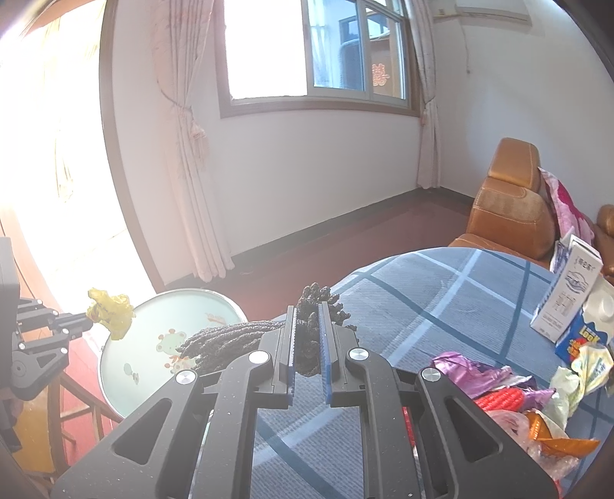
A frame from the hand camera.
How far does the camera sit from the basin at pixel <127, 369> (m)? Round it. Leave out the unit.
0.25
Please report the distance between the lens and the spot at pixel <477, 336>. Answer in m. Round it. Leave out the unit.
0.21
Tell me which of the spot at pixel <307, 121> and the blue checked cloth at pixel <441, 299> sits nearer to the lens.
blue checked cloth at pixel <441, 299>
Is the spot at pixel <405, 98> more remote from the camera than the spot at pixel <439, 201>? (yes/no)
No
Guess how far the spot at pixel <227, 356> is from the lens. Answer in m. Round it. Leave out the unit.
0.11
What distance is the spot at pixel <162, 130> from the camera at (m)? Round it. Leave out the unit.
0.77
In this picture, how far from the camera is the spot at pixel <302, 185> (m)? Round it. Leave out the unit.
1.42
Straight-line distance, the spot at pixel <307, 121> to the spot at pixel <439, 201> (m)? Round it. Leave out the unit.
1.74
